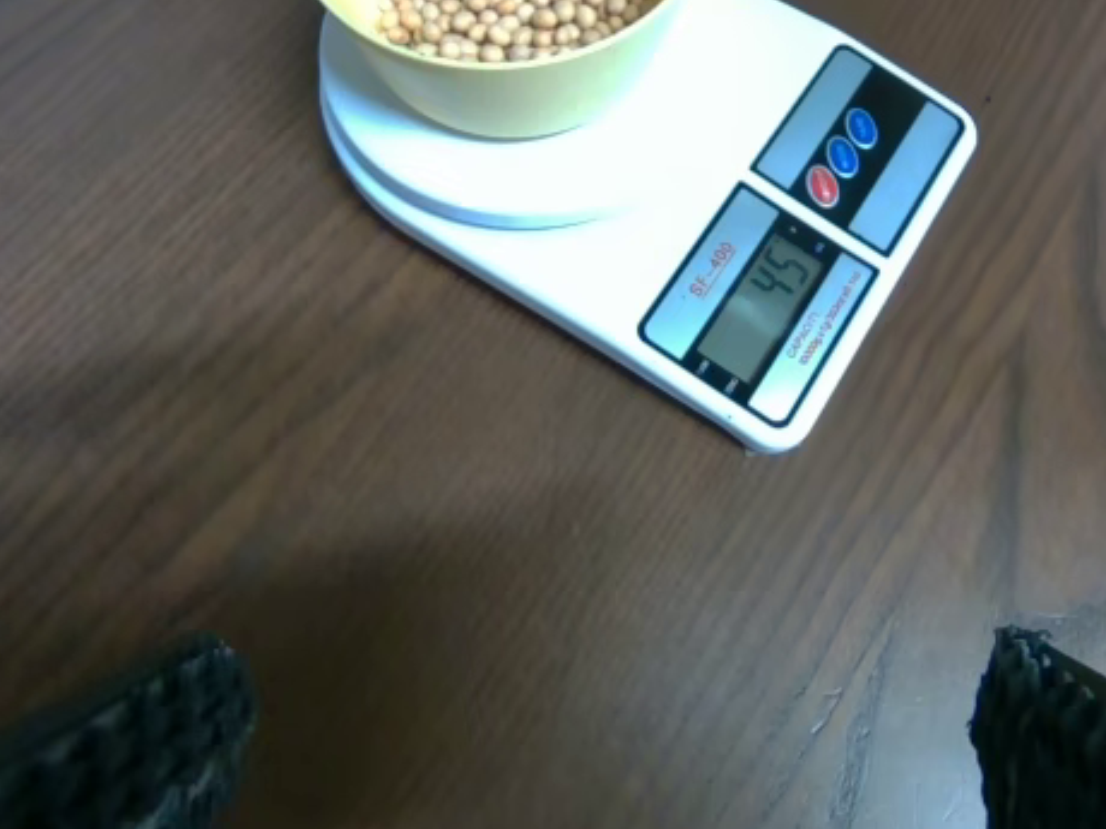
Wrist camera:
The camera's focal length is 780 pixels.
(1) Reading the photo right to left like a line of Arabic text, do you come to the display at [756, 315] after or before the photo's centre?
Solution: Before
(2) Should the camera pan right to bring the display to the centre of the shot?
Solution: Yes
